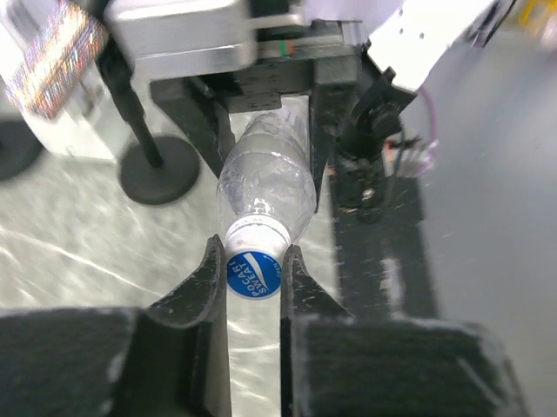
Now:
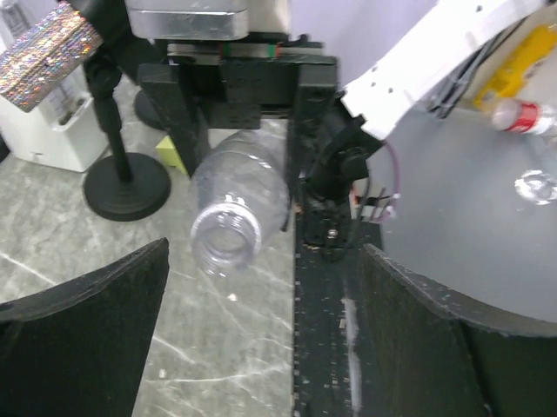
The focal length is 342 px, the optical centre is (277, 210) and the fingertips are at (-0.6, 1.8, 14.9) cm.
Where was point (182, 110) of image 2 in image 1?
[199, 118]
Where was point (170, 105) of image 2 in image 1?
[186, 114]
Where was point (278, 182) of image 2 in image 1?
[303, 177]
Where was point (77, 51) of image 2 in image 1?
[86, 52]
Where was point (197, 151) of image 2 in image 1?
[220, 150]
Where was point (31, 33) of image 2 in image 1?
[40, 37]
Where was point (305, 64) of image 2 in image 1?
[322, 59]
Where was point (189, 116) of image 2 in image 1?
[206, 121]
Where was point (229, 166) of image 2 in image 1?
[252, 170]
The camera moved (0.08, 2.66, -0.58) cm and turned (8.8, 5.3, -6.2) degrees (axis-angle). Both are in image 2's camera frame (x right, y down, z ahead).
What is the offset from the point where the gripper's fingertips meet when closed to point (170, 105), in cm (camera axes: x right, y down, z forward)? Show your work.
In image 1: (186, 114)
Lens distortion: small
Corrected for the turn = (186, 114) rotated by (-8.8, -5.3, 6.2) degrees = (163, 156)
Disparity in y = 156 - 105 = 51 px
Pixels from centre = 156 - 210 = -54 px
Depth = (focal length * move down - pixels from centre * move ahead) / disparity = (342 * 2.66 - (-54) * (-0.58)) / 51 = (909.72 - 31.32) / 51 = 878.4 / 51 = 17.2 cm
Right of the camera = (x - centre x) * depth / focal length = (170 - 277) * 17.2 / 342 = -5.4 cm
Down from the camera = (y - centre y) * depth / focal length = (105 - 210) * 17.2 / 342 = -5.3 cm
Offset = (right, down, depth) - fingertips = (-5.4, -5.3, 17.2) - (-0.6, 1.8, 14.9) = (-4.8, -7.1, 2.3) cm
Between the fingers? no
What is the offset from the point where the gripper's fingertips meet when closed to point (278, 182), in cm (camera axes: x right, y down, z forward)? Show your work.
In image 1: (303, 177)
Lens distortion: small
Corrected for the turn = (303, 177) rotated by (-8.8, -5.3, 6.2) degrees = (272, 231)
Disparity in y = 231 - 182 = 49 px
Pixels from centre = 231 - 210 = 21 px
Depth = (focal length * move down - pixels from centre * move ahead) / disparity = (342 * 2.66 - 21 * (-0.58)) / 49 = (909.72 - (-12.18)) / 49 = 921.9 / 49 = 18.8 cm
Right of the camera = (x - centre x) * depth / focal length = (278 - 277) * 18.8 / 342 = 0.1 cm
Down from the camera = (y - centre y) * depth / focal length = (182 - 210) * 18.8 / 342 = -1.5 cm
Offset = (right, down, depth) - fingertips = (0.1, -1.5, 18.8) - (-0.6, 1.8, 14.9) = (0.7, -3.3, 3.9) cm
Between the fingers? no
